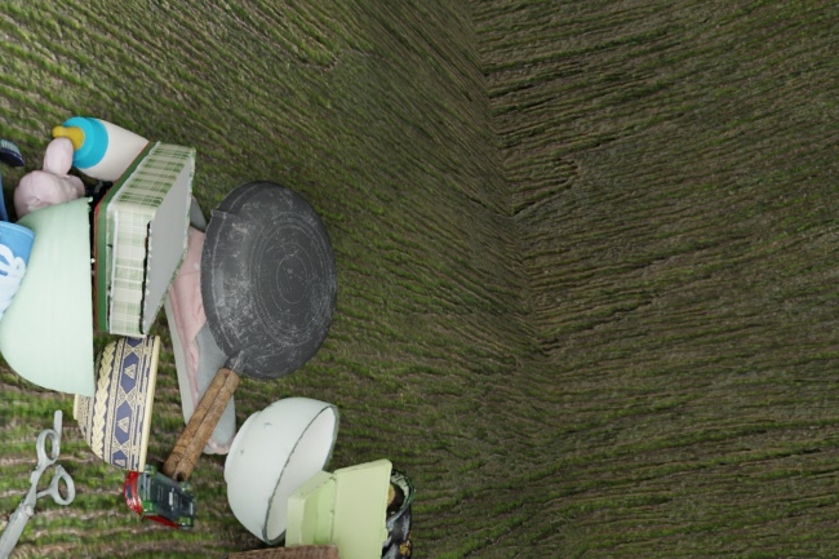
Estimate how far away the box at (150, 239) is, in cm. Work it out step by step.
Endpoints: (155, 142), (122, 336)
True size ≈ 16.8 cm
Size in the image = √((155 - 122)² + (336 - 142)²) = 197 px
Focal length ≈ 1180 px
Distance = focal length · true size / size in the image = 1180 · 16.8 / 197 = 100.6 cm
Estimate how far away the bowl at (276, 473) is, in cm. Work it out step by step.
Endpoints: (330, 403), (250, 533)
True size ≈ 15.4 cm
Size in the image = √((330 - 250)² + (533 - 403)²) = 153 px
Distance = focal length · true size / size in the image = 1180 · 15.4 / 153 = 118.8 cm
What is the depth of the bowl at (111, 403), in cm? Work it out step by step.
Endpoints: (123, 337), (107, 463)
True size ≈ 10.4 cm
Size in the image = √((123 - 107)² + (463 - 337)²) = 127 px
Distance = focal length · true size / size in the image = 1180 · 10.4 / 127 = 96.6 cm
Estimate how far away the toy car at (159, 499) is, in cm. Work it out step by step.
Endpoints: (123, 486), (195, 509)
True size ≈ 6.7 cm
Size in the image = √((195 - 123)² + (509 - 486)²) = 76 px
Distance = focal length · true size / size in the image = 1180 · 6.7 / 76 = 104.0 cm
